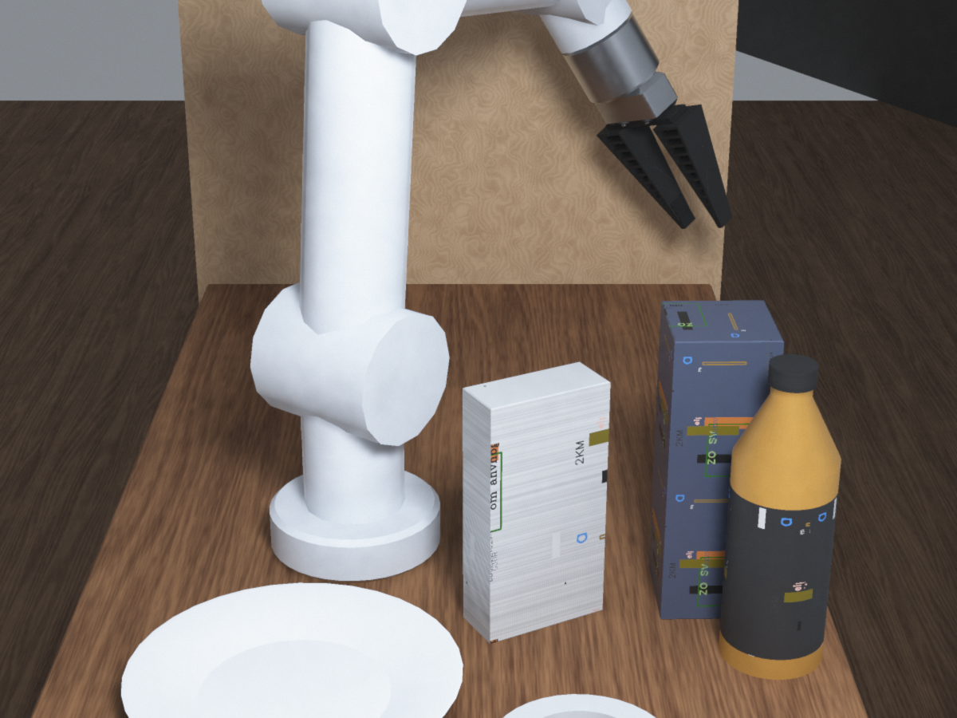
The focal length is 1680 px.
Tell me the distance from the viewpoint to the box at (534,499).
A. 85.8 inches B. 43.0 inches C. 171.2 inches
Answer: B
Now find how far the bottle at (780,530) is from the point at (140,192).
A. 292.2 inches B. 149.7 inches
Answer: B
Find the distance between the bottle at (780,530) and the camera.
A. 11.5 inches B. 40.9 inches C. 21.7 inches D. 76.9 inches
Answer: B
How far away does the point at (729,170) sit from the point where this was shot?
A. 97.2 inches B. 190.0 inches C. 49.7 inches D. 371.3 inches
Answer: B
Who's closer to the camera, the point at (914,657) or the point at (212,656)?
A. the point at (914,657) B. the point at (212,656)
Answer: B
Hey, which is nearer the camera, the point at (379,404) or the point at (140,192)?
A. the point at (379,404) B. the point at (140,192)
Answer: A
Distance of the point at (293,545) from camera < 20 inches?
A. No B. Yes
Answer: A
